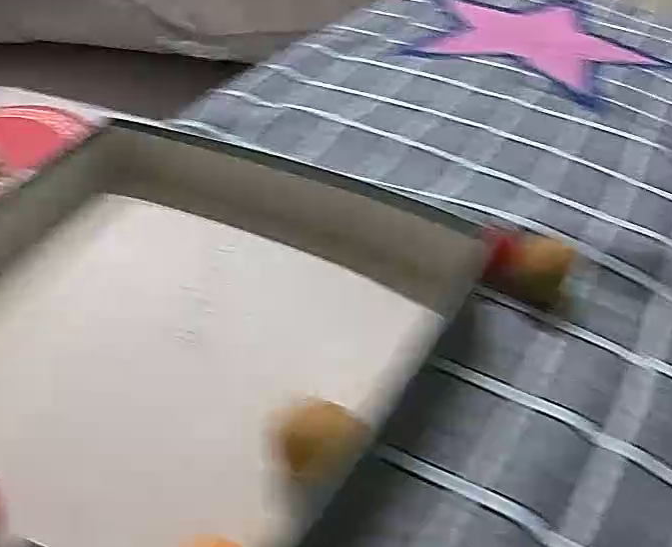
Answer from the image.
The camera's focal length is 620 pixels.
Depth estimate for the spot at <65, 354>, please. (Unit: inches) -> 9.0 in
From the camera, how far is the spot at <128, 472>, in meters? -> 0.190 m
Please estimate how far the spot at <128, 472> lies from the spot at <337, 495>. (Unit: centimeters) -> 7.1 cm
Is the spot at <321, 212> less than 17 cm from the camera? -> no
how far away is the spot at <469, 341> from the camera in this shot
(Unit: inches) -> 9.0 in
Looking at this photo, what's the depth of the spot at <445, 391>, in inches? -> 8.4 in
